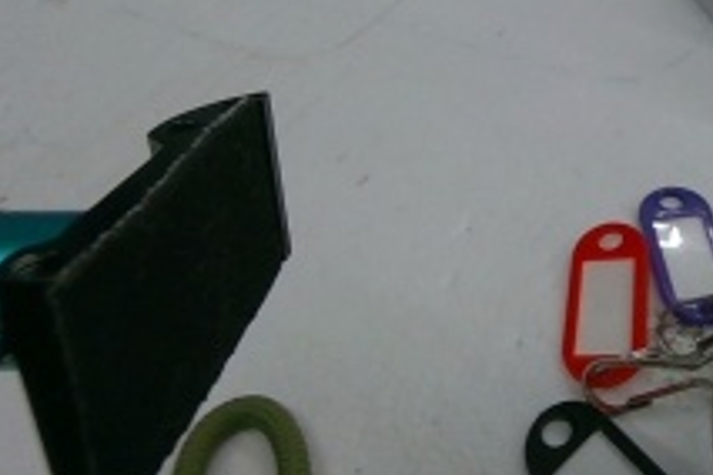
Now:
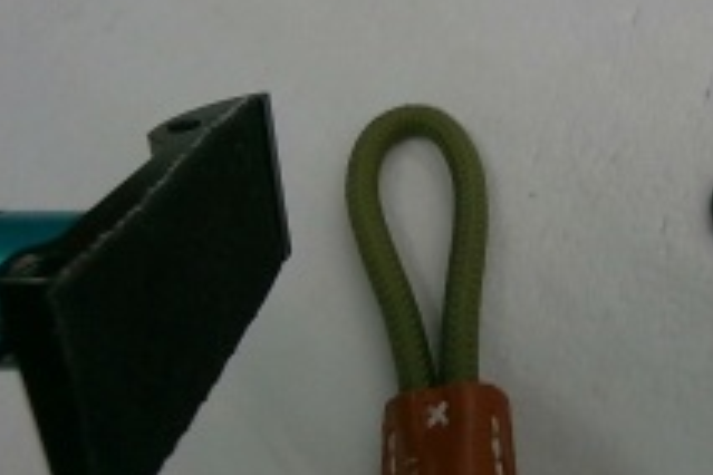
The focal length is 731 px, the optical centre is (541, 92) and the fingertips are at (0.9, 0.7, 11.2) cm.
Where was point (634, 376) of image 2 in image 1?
out of view
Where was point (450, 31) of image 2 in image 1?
[283, 316]
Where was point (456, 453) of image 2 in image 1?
out of view
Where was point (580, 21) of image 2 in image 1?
[403, 291]
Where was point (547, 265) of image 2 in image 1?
out of view
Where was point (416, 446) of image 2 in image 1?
out of view
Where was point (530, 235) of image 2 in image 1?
out of view
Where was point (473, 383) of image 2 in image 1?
out of view
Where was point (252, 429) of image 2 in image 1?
out of view
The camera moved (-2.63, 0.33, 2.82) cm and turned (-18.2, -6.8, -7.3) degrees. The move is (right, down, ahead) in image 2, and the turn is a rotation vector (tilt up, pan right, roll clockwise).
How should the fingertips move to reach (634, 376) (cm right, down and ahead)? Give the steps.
Match in image 1: out of view, so can't triangulate
Depth ≈ 14.0 cm
Right of the camera = (x − centre x) × depth ÷ focal length = (634 − 541) × 14.0 ÷ 731 = 1.8 cm
Down from the camera = (y − centre y) × depth ÷ focal length = (376 − 92) × 14.0 ÷ 731 = 5.4 cm
From the fingertips = (right, down, depth) − fingertips = (1.8, 5.4, 14.0) − (0.9, 0.7, 11.2) = (0.9, 4.7, 2.8) cm
Would the fingertips close on that exact spot? no
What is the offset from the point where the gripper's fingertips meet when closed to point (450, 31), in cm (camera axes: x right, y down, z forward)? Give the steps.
Match in image 1: (283, 316)
Lens distortion: small
Without the rotation = (283, 316) rotated by (18.2, 6.8, 7.3) degrees = (375, 48)
Disparity in x = 375 − 450 = -75 px
Pixels from centre = 375 − 541 = -166 px
Depth = (focal length × move right − pixels from centre × move ahead) ÷ disparity = (731 × (-2.63) − (-166) × 2.82) ÷ (-75) = (-1922.53 − (-468.12)) ÷ (-75) = -1454.41 ÷ (-75) = 19.4 cm
Right of the camera = (x − centre x) × depth ÷ focal length = (450 − 541) × 19.4 ÷ 731 = -2.4 cm
Down from the camera = (y − centre y) × depth ÷ focal length = (31 − 92) × 19.4 ÷ 731 = -1.6 cm
From the fingertips = (right, down, depth) − fingertips = (-2.4, -1.6, 19.4) − (0.9, 0.7, 11.2) = (-3.3, -2.3, 8.2) cm
Would the fingertips close on that exact spot? no
